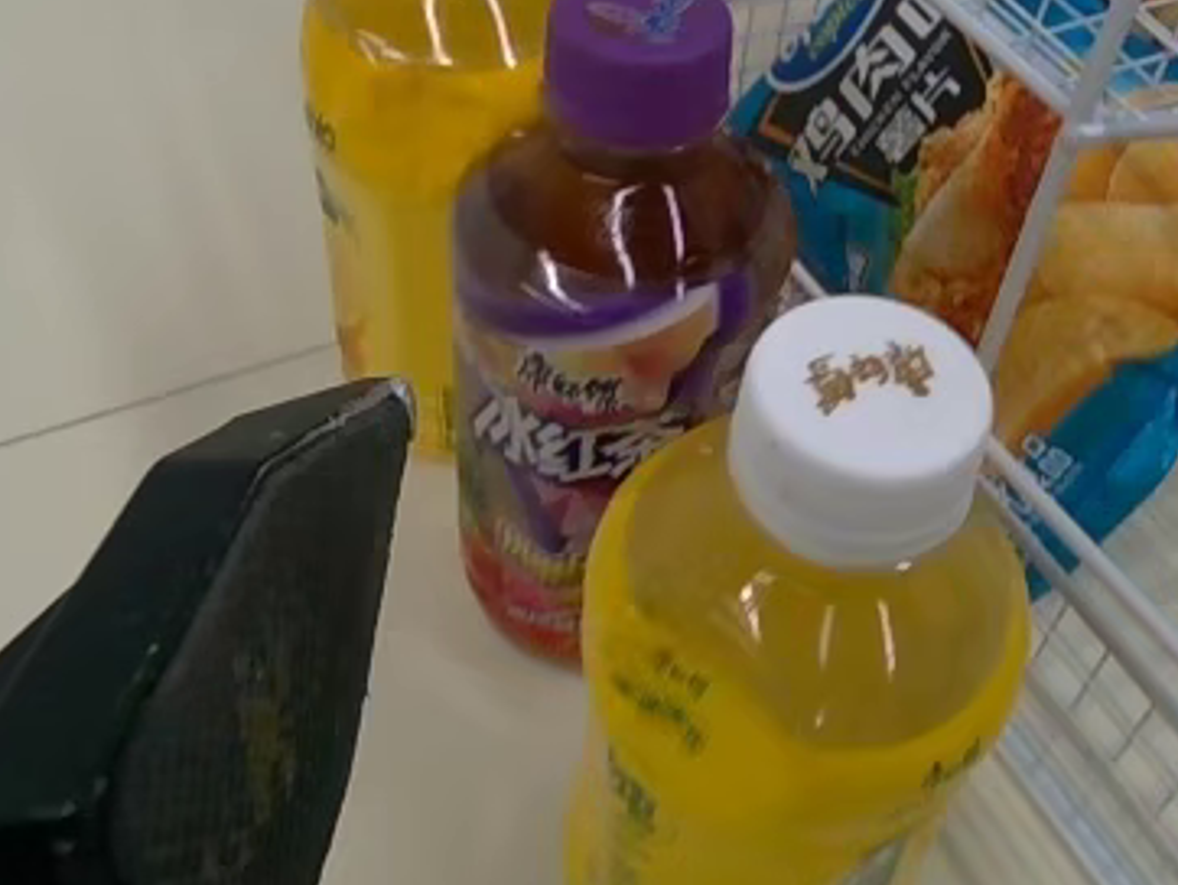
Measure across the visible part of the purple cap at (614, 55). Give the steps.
Physical size ≈ 2.8 cm
Edge pixels: (548, 50), (730, 65)
Size in pixels = √((730 - 548)² + (65 - 50)²) = 183 px
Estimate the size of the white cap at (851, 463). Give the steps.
Physical size ≈ 3.4 cm
Edge pixels: (828, 562), (890, 303)
Size in pixels = √((890 - 828)² + (562 - 303)²) = 266 px
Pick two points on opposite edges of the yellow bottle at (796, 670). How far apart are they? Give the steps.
Physical size ≈ 5.9 cm
Edge pixels: (584, 654), (1015, 688)
Size in pixels = √((1015 - 584)² + (688 - 654)²) = 432 px
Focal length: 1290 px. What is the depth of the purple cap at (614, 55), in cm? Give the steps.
Depth = focal length × physical size / size in pixels = 1290 × 2.8 / 183 = 19.7 cm
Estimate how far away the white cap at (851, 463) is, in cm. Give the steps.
Depth = focal length × physical size / size in pixels = 1290 × 3.4 / 266 = 16.5 cm
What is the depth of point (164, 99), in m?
0.411
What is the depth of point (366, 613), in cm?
9.1
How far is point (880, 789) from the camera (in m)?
0.164
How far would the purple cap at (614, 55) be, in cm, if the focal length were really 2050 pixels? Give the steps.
Depth = focal length × physical size / size in pixels = 2050 × 2.8 / 183 = 31.4 cm
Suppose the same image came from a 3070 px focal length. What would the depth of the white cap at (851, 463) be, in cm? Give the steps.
Depth = focal length × physical size / size in pixels = 3070 × 3.4 / 266 = 39.2 cm
